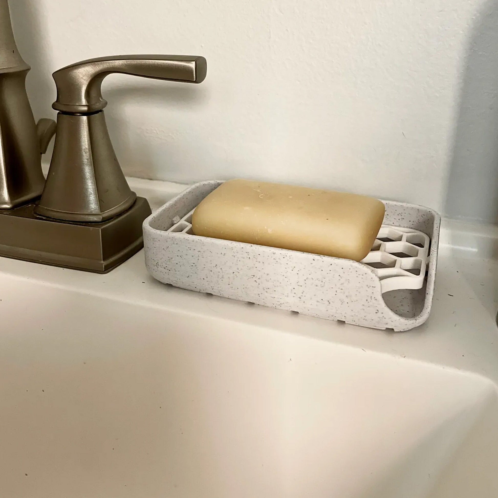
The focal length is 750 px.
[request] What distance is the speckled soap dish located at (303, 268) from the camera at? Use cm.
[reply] Around 32.2 cm
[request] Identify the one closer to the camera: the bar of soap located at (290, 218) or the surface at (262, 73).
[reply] The bar of soap located at (290, 218)
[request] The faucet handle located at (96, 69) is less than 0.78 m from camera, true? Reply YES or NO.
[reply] YES
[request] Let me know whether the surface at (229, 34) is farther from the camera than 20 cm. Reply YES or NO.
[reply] YES
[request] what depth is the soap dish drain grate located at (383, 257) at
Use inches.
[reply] Around 13.7 in
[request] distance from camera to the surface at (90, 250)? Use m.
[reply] Around 0.368 m
